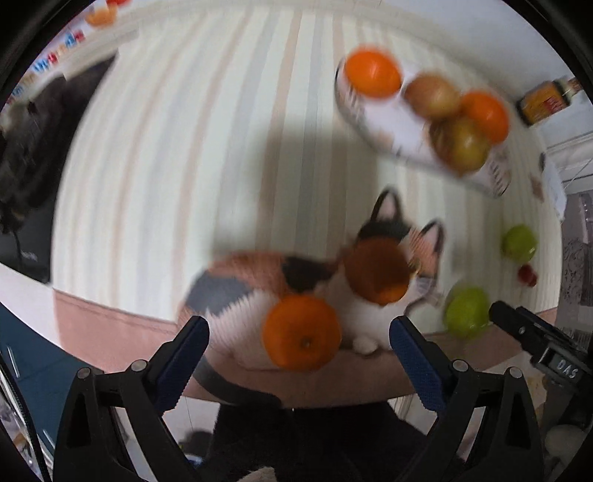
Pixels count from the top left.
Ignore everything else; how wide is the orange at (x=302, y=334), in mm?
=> 60
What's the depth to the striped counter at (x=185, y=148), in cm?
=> 19.1
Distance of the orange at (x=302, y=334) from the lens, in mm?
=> 151
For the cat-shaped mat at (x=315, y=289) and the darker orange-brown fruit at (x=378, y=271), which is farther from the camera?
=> cat-shaped mat
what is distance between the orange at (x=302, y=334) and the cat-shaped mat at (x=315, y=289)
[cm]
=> 5.5
